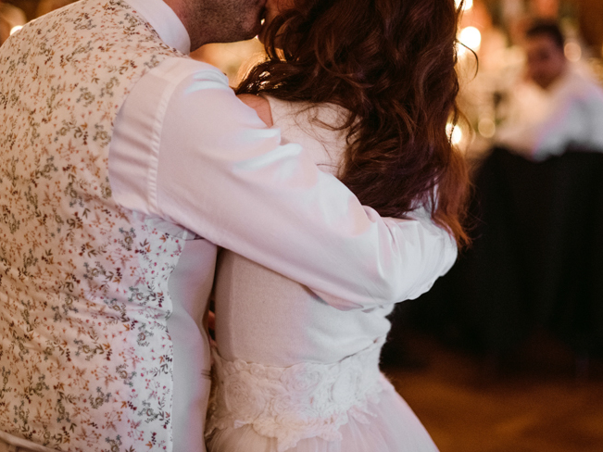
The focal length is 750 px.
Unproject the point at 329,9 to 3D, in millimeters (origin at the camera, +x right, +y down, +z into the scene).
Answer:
(43, -334, 1153)

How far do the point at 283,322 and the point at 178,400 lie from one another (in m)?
0.19

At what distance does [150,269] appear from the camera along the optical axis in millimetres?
1013

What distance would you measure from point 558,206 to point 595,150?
313 mm

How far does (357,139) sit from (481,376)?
8.28ft

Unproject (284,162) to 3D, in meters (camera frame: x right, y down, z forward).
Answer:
(-0.02, -0.08, 0.96)

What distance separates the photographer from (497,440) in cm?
280

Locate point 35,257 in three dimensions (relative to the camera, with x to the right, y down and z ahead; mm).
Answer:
(-357, 43, 1037)

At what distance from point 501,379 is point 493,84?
267cm

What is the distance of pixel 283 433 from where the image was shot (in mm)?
1153

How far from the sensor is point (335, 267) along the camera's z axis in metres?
1.00

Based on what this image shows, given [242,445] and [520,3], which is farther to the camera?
[520,3]

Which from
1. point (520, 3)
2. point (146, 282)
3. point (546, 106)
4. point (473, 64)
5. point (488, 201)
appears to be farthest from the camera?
point (520, 3)

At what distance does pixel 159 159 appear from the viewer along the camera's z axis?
0.96 meters

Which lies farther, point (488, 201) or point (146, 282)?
point (488, 201)

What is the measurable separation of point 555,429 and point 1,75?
8.22ft

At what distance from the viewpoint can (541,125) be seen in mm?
4143

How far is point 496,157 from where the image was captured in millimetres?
3266

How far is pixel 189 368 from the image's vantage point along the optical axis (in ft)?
3.56

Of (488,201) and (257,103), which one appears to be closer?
(257,103)

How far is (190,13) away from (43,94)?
0.94 ft

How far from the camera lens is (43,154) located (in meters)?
1.00

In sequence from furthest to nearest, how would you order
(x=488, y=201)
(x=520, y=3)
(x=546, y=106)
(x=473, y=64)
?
(x=520, y=3), (x=546, y=106), (x=488, y=201), (x=473, y=64)
